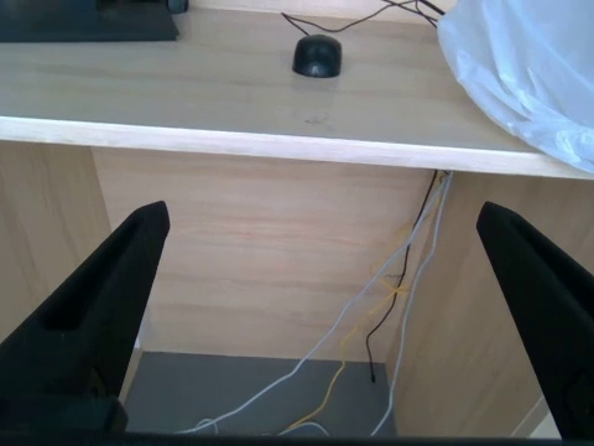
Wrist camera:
1. Does the counter at x=210, y=105 lie farther from the camera than the surface at x=36, y=171? Return a boolean.
False
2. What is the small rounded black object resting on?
It is resting on the wooden desktop.
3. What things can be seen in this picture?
Wooden desk, computer mouse-like black object, cables, white plastic bag, dark base, black gripper fingers
4. Work out how much farther the surface at x=357, y=192 lies from the camera than the surface at x=303, y=65 does.
The surface at x=357, y=192 sits 16.2 inches further back.
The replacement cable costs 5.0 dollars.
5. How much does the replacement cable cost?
The replacement cable costs 5.0 dollars.
6. The surface at x=328, y=357 and the surface at x=338, y=242: which is further from the camera?
The surface at x=328, y=357 is the farther one.
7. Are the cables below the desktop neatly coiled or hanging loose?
They are hanging loose.
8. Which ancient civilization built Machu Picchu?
The Inca
